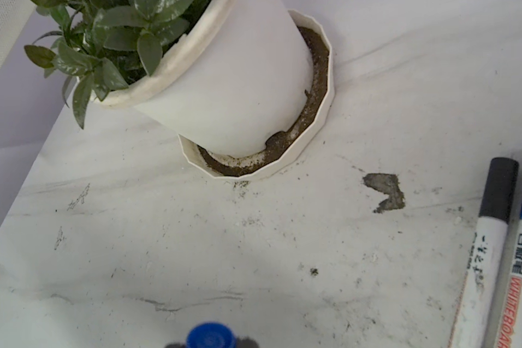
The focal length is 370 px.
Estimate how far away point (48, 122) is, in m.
0.653
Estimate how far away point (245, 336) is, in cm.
27.7
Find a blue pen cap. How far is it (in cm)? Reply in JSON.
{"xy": [212, 340], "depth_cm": 8.9}
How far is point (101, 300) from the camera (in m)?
0.385
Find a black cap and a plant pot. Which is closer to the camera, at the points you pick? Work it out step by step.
Black cap: at (496, 207), depth ≈ 20.4 cm
Plant pot: at (226, 87), depth ≈ 24.1 cm
Depths: 20.4 < 24.1
Closer: black cap
